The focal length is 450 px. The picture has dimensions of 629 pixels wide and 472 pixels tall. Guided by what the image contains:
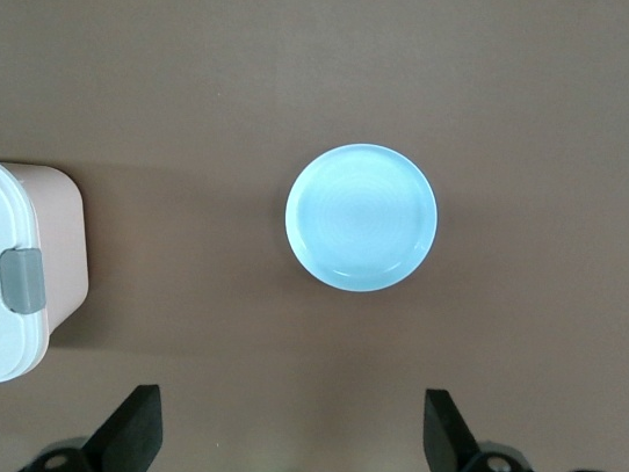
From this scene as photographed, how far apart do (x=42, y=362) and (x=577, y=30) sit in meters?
0.814

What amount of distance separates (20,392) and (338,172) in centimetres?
55.9

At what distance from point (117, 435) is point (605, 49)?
0.605 meters

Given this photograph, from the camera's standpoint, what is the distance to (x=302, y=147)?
0.549 meters

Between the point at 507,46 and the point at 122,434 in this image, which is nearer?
the point at 122,434

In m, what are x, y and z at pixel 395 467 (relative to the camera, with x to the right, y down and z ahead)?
(0.119, 0.341, 0.653)

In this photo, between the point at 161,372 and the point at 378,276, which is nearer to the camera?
the point at 378,276

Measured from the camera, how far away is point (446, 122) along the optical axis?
0.532m

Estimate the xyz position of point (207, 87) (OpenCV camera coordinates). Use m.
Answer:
(-0.128, -0.177, 0.537)

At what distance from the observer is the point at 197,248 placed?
58.9 centimetres

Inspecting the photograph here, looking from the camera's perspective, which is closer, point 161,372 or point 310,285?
point 310,285

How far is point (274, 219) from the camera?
22.57 inches

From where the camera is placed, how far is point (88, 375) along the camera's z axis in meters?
0.644

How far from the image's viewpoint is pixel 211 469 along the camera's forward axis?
2.203ft

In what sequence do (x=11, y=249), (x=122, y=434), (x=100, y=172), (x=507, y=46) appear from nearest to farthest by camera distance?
1. (x=122, y=434)
2. (x=11, y=249)
3. (x=507, y=46)
4. (x=100, y=172)

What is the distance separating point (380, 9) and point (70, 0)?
35.7 cm

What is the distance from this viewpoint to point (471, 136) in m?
0.534

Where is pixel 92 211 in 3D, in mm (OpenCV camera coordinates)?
(-286, -32, 584)

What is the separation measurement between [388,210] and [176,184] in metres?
0.267

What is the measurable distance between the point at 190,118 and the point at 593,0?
1.579 feet

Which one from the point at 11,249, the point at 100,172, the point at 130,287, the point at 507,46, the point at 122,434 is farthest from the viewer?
the point at 130,287

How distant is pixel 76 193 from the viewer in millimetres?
561

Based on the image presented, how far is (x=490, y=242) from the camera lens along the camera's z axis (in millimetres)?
565
